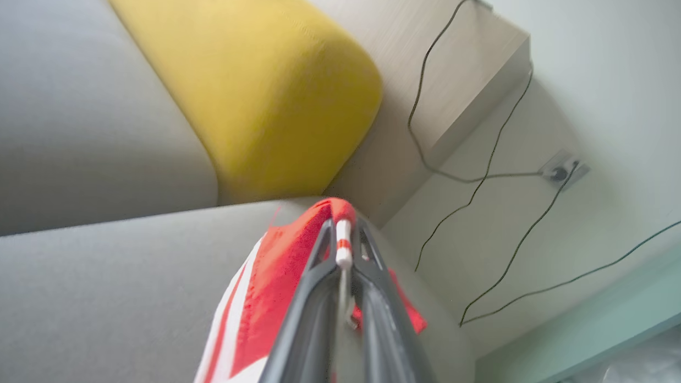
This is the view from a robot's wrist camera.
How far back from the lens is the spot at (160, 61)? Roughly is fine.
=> 76 cm
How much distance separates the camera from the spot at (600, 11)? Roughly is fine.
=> 63 cm
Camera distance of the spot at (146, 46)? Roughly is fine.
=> 81 cm
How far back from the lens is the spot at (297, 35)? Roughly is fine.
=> 51 cm
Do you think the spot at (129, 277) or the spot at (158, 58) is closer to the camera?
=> the spot at (129, 277)
